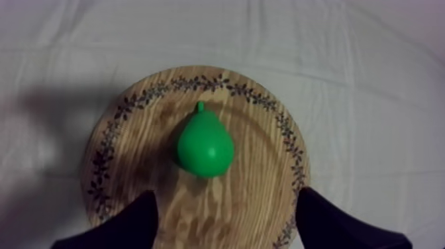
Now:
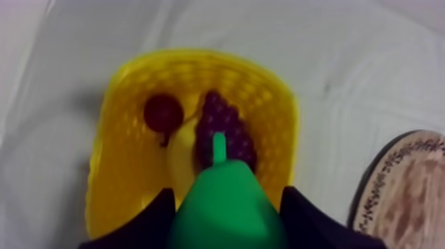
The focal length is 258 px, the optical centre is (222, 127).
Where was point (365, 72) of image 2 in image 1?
[114, 28]
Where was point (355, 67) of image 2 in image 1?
[102, 25]
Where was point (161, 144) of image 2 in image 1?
out of view
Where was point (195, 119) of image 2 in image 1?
out of view
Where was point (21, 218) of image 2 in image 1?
out of view
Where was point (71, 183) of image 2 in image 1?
out of view
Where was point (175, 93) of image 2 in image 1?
out of view
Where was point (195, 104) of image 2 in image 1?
out of view
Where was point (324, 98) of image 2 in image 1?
[57, 65]
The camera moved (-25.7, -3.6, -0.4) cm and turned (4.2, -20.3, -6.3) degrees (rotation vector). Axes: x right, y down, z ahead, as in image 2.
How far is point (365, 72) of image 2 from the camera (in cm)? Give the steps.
In image 1: (114, 28)
Lens distortion: too large to triangulate
Depth by eye ≈ 37.5 cm
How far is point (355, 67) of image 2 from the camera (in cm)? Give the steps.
In image 1: (102, 25)
Lens distortion: too large to triangulate
Depth by eye ≈ 37.6 cm
